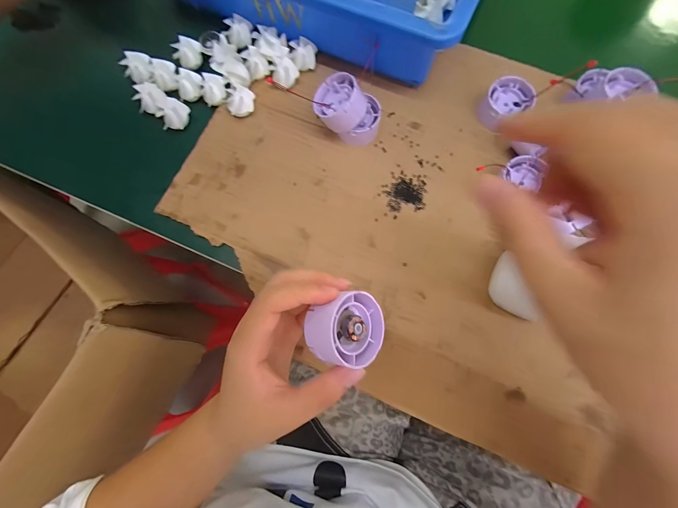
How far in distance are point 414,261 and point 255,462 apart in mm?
313

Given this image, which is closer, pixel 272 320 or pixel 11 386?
pixel 272 320

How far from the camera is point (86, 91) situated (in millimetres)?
453

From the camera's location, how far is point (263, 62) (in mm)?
318

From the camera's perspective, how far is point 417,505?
32.3 centimetres

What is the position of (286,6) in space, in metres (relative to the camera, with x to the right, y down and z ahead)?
(-0.053, -0.253, 0.294)

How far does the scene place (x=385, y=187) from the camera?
30.3cm

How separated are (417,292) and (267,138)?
232 millimetres

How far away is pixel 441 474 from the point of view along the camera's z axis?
39.2 cm

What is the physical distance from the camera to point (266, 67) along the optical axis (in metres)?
0.320

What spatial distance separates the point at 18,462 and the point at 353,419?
1.066ft

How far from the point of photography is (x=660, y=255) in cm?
8.3

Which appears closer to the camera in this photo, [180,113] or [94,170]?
[180,113]

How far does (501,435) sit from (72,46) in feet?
2.344

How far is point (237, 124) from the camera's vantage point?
0.323m

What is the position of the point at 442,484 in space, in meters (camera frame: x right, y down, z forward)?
(0.135, 0.300, 0.375)

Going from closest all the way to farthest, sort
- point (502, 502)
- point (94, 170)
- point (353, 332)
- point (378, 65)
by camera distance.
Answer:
point (353, 332)
point (378, 65)
point (502, 502)
point (94, 170)

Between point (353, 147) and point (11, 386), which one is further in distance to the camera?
point (11, 386)

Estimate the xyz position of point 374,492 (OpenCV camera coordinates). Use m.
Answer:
(0.039, 0.262, 0.318)

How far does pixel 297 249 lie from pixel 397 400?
0.176 m

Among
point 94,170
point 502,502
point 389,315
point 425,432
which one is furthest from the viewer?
point 94,170

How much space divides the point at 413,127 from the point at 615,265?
264 mm

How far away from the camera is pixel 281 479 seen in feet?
1.124
